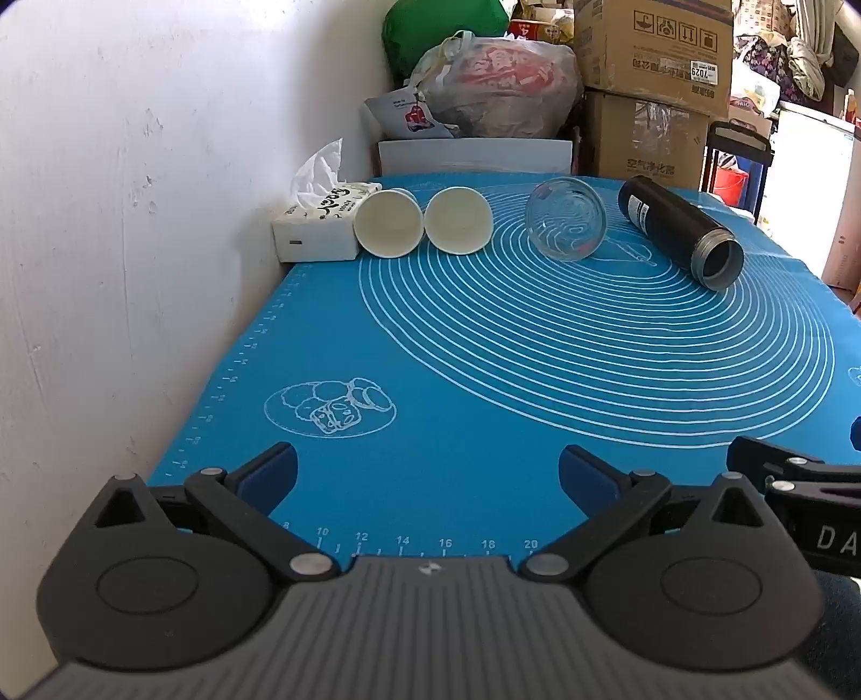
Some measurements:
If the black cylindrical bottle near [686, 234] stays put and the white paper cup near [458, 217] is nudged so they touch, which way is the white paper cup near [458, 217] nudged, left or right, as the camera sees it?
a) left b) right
b) right
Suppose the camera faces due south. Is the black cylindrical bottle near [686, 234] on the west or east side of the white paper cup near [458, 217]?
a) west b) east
a) west
